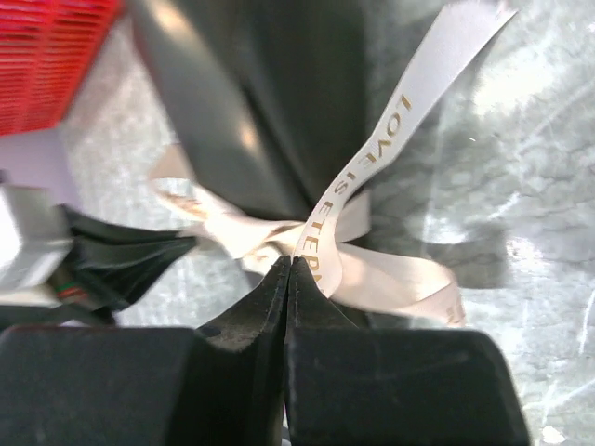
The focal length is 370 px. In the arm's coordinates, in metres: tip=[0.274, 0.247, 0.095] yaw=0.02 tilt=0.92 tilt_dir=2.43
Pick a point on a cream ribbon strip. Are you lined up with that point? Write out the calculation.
Cream ribbon strip: pixel (364, 279)
Where the gripper would land, going straight down: (328, 251)
Offset right in the image ≈ 0.011 m
Offset up in the image ≈ -0.015 m
Image right, in the arm's axes = (cos(yaw), sin(yaw)) = (cos(0.02), sin(0.02)) = (1.000, 0.020)
Image up, in the arm's axes = (-sin(yaw), cos(yaw)) = (-0.020, 1.000)
Move = offset right * image right + offset up * image up = 0.011 * (1.000, 0.020) + (-0.015) * (-0.020, 1.000) = (0.011, -0.015) m
New position = tip + move = (0.274, 0.247) + (0.011, -0.015) = (0.285, 0.232) m
Length of the move = sqrt(0.011^2 + (-0.015)^2) = 0.019 m
Lined up (within 0.02 m)? 0.019 < 0.02, so yes
